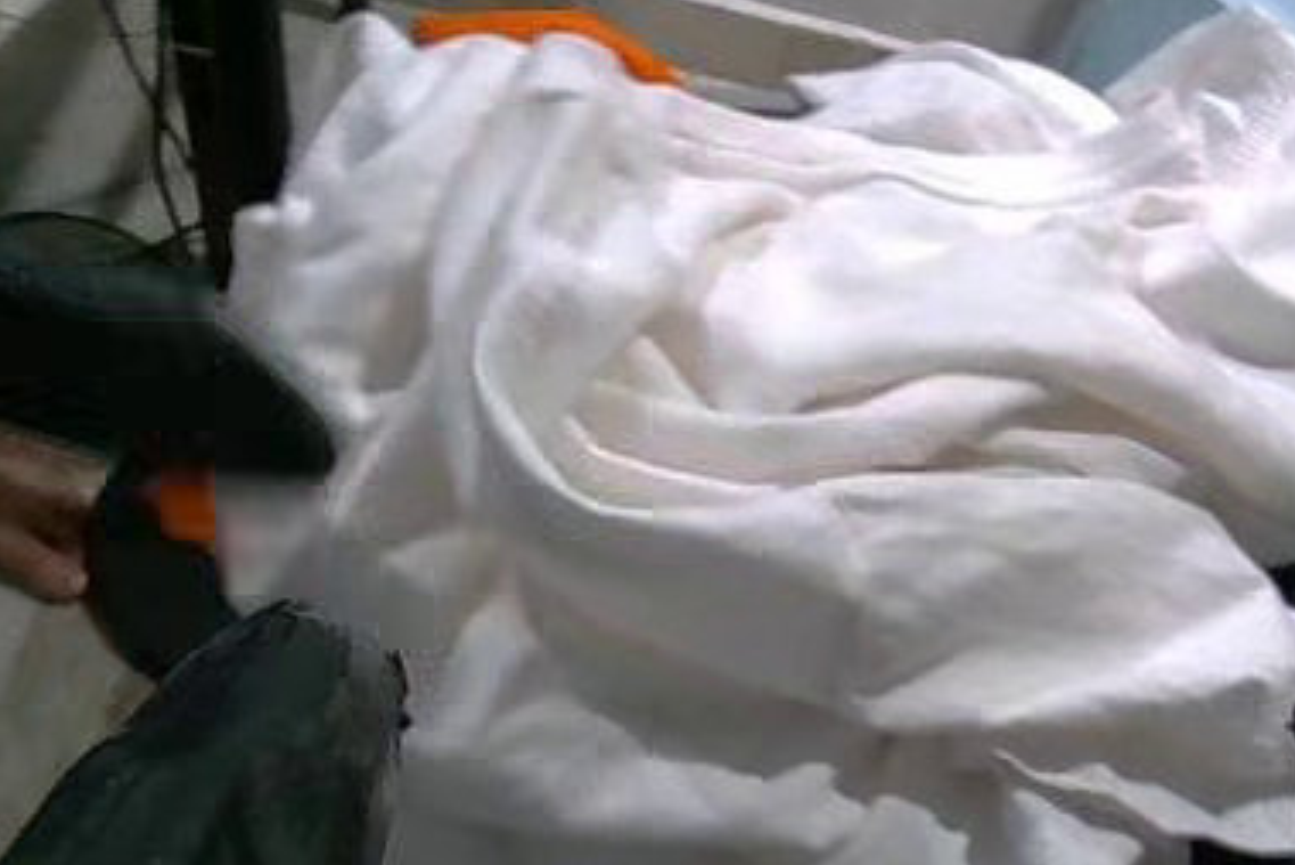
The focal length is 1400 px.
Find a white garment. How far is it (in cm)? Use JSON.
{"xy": [818, 487], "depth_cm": 26.7}
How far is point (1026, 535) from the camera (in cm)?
28.0
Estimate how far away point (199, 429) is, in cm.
25.6
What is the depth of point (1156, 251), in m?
0.381
